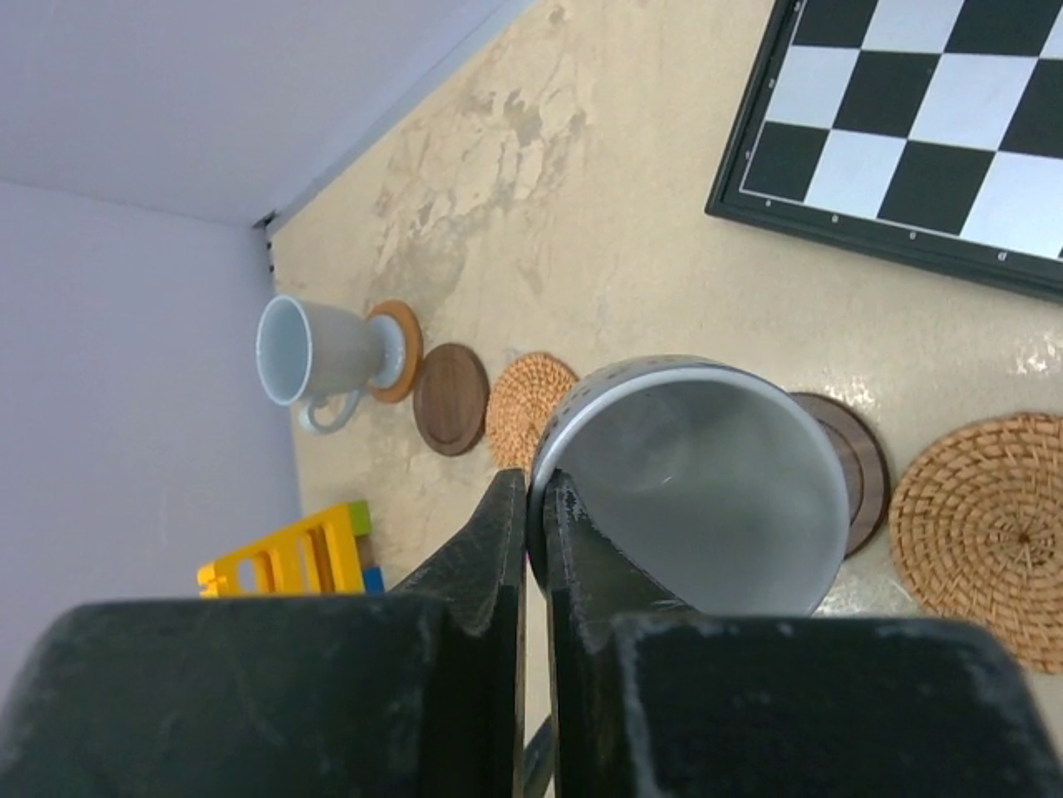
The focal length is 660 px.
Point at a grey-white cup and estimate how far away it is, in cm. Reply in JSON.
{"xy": [691, 458], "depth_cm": 18.1}
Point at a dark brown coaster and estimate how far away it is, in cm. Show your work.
Pixel: (452, 389)
Endpoints: (441, 455), (459, 345)
Span in the image = √((459 - 441)² + (455 - 345)²) = 111 px
True span ≈ 9.0 cm
Distance from the camera = focal length · true span / span in the image = 660 · 9.0 / 111 = 53.5 cm
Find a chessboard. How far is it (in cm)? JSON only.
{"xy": [899, 132], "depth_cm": 28.6}
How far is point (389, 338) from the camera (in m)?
0.559
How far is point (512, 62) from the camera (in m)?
0.477
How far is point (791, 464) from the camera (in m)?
0.149
